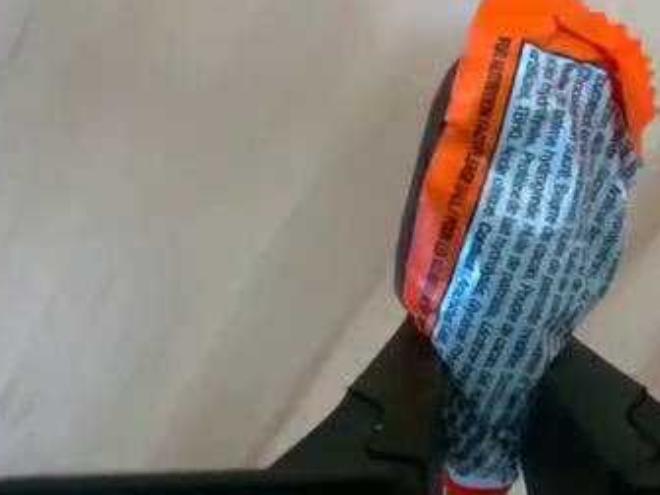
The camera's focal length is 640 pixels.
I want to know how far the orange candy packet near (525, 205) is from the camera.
Around 3.0 in
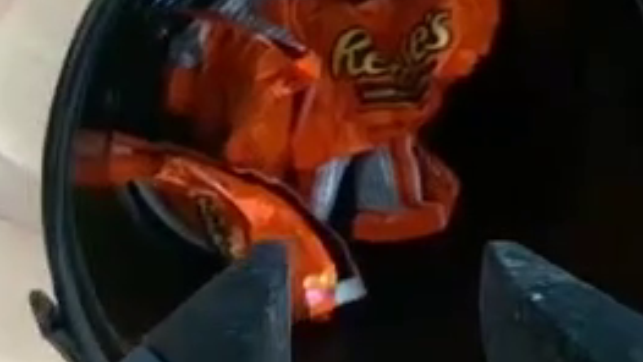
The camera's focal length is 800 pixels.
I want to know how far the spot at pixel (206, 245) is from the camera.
Around 10.1 in
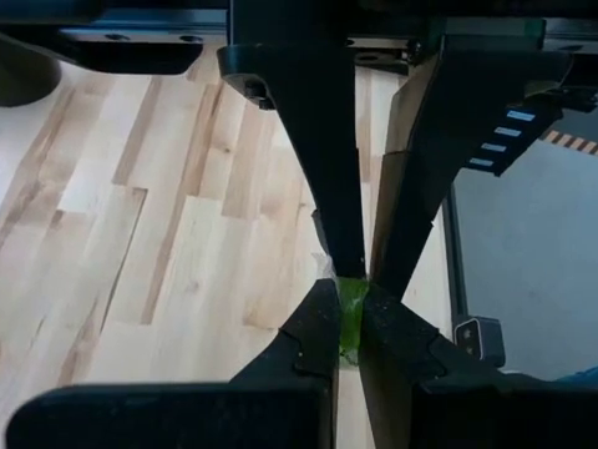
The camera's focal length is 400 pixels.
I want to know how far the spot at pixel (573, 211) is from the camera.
Around 73.1 in
